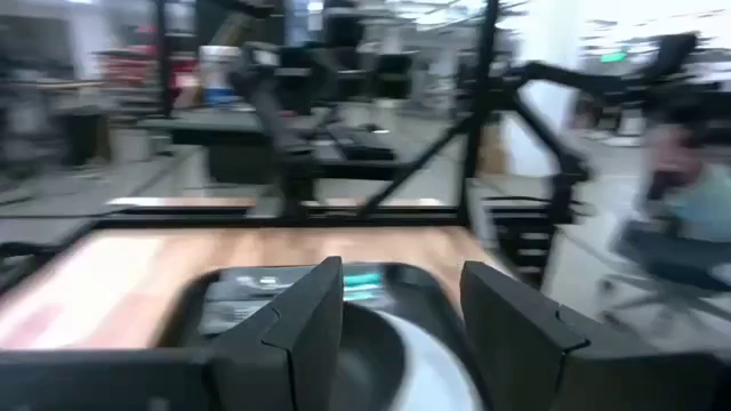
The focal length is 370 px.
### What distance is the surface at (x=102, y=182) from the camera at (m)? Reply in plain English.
It's 3.73 m away.

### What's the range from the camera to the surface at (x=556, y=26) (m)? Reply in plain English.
Maybe 3.74 m.

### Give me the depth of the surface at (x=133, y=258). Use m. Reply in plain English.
Depth: 0.67 m.

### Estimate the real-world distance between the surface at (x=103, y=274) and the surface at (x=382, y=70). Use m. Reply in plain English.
They're about 0.57 m apart.

